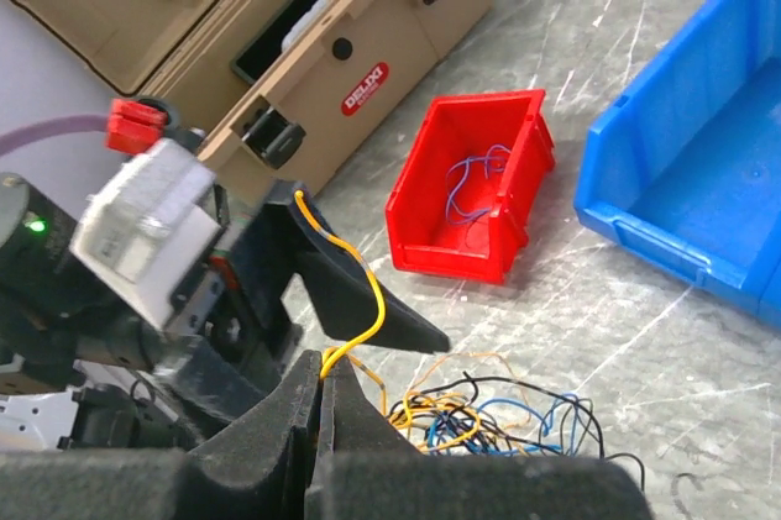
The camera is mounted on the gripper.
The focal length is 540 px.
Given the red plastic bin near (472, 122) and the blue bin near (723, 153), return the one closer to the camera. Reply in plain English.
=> I'd say the blue bin.
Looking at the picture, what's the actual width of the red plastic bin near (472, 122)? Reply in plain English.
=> 130 millimetres wide.
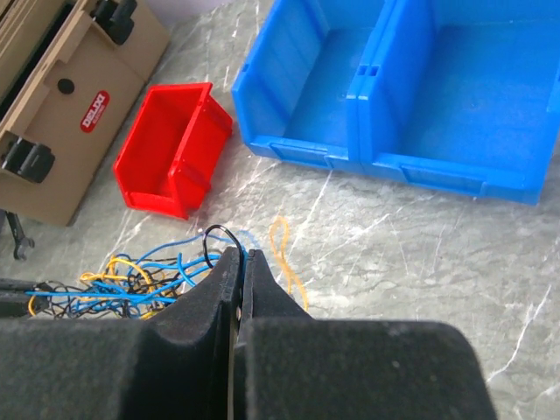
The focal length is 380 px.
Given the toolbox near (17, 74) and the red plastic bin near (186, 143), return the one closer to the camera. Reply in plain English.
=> I'd say the red plastic bin.
